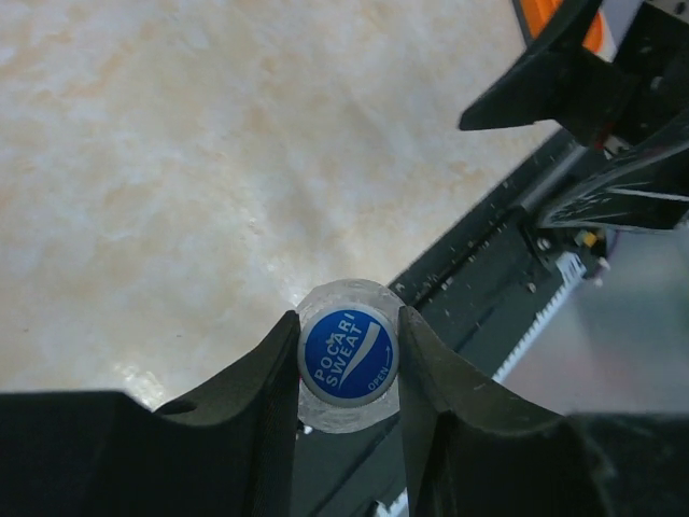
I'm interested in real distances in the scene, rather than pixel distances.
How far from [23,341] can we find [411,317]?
252mm

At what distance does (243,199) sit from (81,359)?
0.151 m

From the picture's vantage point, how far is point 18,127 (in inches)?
10.95

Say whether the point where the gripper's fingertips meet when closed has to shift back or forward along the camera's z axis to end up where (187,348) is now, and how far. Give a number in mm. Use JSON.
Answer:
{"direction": "forward", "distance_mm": 176}

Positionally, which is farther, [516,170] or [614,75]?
[516,170]

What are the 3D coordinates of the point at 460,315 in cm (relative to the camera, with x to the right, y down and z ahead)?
(11.5, 5.6, 46.1)

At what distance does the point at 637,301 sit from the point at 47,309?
696 millimetres

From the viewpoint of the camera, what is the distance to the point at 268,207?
0.361 metres

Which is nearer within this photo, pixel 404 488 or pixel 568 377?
pixel 404 488

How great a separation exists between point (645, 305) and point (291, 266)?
1.822 feet

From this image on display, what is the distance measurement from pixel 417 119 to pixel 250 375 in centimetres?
39.6

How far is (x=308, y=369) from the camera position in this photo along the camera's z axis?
12.9 centimetres

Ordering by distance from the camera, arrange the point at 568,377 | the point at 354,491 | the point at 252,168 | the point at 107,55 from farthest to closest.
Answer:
the point at 568,377 → the point at 354,491 → the point at 252,168 → the point at 107,55

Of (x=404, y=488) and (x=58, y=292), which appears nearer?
(x=58, y=292)

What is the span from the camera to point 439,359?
0.338ft

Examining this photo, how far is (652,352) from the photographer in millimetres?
659

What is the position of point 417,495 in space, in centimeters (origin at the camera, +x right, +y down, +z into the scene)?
(1.7, 5.6, 10.9)

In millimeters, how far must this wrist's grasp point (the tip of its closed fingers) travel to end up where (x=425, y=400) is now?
56

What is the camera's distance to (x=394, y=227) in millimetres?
426

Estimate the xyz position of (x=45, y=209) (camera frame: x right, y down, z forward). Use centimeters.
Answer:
(-18.2, -3.0, 28.4)

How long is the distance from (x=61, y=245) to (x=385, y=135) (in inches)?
10.77

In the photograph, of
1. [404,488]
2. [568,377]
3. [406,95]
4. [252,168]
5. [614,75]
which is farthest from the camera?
[568,377]

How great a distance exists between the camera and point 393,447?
0.407m

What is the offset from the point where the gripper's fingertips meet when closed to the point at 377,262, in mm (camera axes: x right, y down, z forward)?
(27, -16, 264)

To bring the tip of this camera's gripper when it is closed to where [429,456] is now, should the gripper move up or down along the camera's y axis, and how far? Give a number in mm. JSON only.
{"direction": "down", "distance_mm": 21}

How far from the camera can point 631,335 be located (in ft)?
2.068

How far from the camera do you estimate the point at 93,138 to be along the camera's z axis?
299mm
